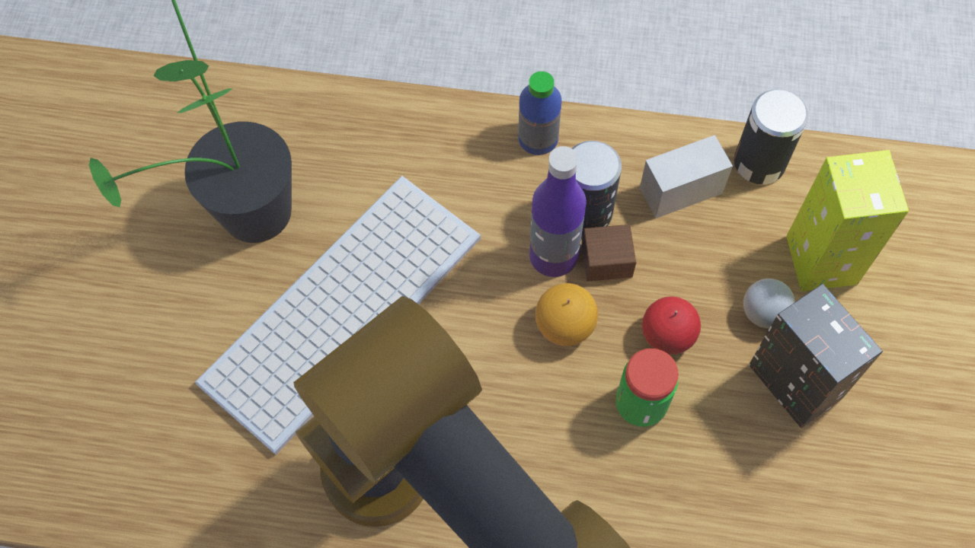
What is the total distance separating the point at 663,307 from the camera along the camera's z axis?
130.2 cm

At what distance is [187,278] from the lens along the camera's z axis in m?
1.39

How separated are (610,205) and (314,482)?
1.542 feet

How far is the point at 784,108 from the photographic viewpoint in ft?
4.39

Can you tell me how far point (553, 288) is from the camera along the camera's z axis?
4.322ft

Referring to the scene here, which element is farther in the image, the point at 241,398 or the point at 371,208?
the point at 371,208

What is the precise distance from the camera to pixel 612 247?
135.1 centimetres

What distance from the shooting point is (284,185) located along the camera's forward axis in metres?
1.31

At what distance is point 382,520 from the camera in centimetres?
123.1

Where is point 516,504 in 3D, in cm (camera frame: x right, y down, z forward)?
(2.1, 16.9, 83.5)

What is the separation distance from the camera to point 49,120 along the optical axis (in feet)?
4.87

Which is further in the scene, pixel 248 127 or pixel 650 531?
pixel 248 127

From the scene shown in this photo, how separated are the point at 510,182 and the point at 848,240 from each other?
420 millimetres

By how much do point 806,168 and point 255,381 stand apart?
28.75 inches

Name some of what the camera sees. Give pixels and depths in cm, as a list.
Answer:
- box [846,219]: 120.2 cm
- jar [647,387]: 121.4 cm

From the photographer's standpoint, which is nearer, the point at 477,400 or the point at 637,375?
the point at 637,375

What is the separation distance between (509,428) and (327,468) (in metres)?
0.27

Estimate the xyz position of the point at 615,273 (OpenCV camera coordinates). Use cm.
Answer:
(15.4, 0.0, 136.7)
